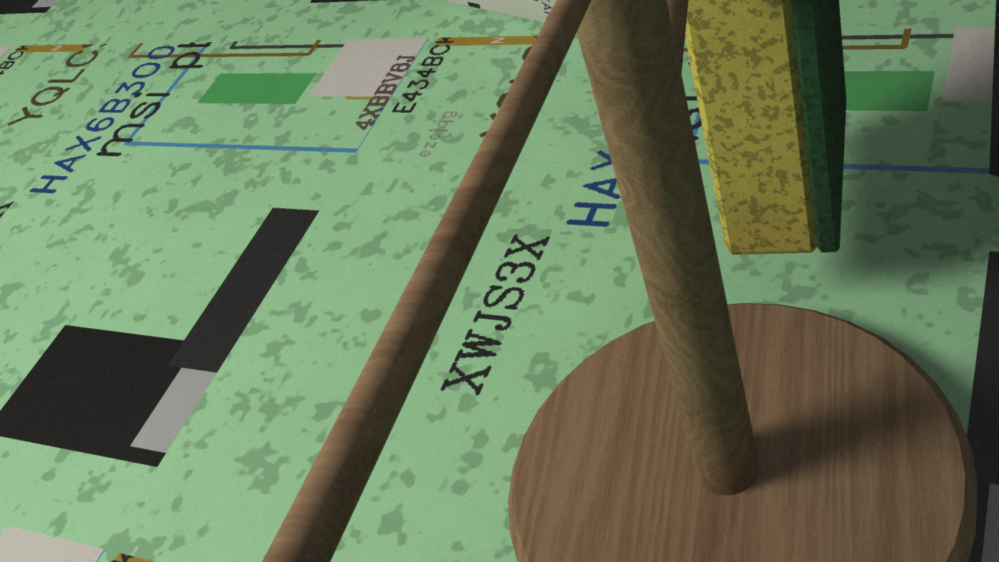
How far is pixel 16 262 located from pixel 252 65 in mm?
150

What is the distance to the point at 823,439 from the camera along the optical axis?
0.307m

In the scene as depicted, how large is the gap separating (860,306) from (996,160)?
0.071 m

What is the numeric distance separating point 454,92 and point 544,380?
0.582 feet

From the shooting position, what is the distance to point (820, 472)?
0.985 feet

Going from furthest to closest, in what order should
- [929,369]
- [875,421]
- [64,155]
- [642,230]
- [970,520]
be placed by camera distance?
[64,155], [929,369], [875,421], [970,520], [642,230]

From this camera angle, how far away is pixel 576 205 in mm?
423

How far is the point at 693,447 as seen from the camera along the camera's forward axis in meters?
0.294

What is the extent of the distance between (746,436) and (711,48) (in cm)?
10.1

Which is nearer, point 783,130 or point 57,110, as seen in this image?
point 783,130

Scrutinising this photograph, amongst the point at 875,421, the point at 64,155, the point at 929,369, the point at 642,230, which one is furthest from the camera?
the point at 64,155

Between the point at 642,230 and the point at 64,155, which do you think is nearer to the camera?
the point at 642,230

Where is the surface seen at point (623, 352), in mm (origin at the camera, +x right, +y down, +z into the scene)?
(39, 22, 348)

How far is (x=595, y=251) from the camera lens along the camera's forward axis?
1.321 feet

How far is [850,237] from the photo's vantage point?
0.374m

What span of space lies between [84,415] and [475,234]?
1.097 feet

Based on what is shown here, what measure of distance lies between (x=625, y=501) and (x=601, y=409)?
0.111 ft

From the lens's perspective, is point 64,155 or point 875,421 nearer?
point 875,421

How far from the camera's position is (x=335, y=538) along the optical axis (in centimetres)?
9.3

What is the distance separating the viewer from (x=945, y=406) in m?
0.304

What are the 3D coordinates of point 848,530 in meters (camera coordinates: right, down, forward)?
(0.090, 0.064, 0.287)

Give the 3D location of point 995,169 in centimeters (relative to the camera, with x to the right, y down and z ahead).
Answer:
(16.5, -3.7, 37.2)

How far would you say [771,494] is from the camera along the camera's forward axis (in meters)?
0.300
